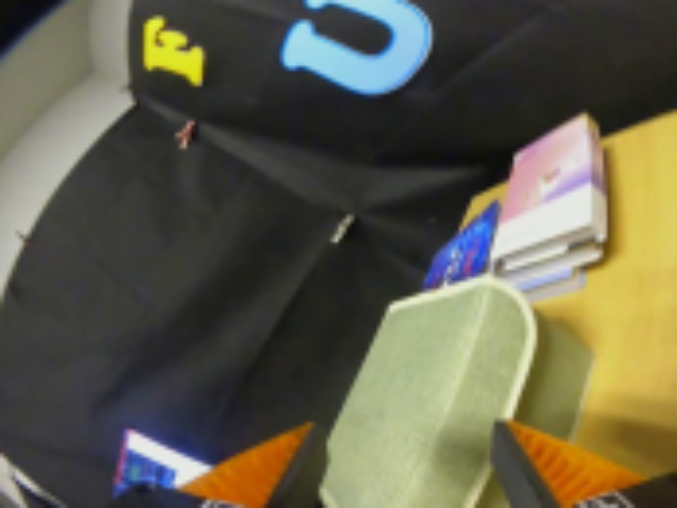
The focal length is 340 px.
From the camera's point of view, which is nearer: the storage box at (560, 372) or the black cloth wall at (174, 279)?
storage box
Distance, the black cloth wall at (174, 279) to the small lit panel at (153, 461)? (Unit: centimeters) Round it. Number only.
66
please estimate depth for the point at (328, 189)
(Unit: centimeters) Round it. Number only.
109
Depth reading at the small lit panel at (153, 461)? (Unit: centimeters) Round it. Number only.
75
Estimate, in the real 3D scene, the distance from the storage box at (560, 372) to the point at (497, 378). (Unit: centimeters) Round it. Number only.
9
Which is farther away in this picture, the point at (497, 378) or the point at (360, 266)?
point at (360, 266)
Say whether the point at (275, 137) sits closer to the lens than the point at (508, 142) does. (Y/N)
N.
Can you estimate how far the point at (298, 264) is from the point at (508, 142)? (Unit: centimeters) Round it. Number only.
71
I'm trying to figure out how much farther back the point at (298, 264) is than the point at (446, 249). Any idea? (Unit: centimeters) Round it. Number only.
43
